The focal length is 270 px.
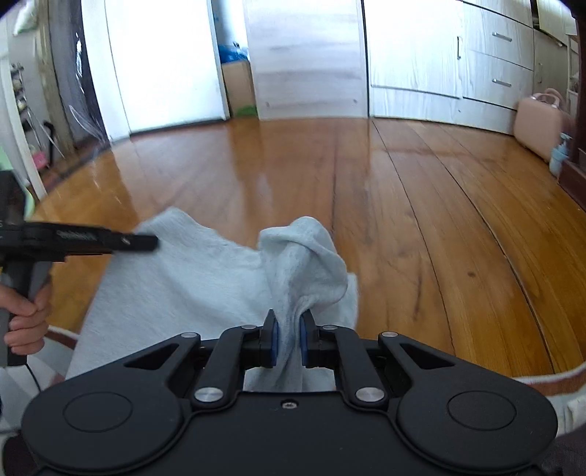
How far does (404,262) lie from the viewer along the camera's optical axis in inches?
13.20

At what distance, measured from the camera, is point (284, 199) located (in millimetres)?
481

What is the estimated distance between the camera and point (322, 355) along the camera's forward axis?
0.091 m

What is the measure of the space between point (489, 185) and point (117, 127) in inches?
67.58

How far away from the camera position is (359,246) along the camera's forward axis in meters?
0.365

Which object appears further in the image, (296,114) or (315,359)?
(296,114)

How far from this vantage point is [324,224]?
0.412 metres

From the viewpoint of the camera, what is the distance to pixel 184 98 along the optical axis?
1017mm

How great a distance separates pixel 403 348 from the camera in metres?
0.082

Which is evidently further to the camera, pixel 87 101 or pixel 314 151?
pixel 87 101

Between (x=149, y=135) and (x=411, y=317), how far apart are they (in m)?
1.372

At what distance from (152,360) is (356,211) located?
40.0 centimetres

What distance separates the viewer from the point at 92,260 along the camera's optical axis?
0.409 m

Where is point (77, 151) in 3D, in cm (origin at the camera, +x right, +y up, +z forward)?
(-161.0, 80.9, 151.0)

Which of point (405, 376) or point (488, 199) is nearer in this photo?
point (405, 376)

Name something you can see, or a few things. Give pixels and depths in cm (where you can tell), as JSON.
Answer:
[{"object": "pale grey garment", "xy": [205, 278]}, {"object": "wooden floor", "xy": [403, 205], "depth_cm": 43.3}]

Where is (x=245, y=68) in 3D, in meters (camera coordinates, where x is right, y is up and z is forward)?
(-0.177, 0.739, 0.887)

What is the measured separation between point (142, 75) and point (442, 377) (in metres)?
1.510
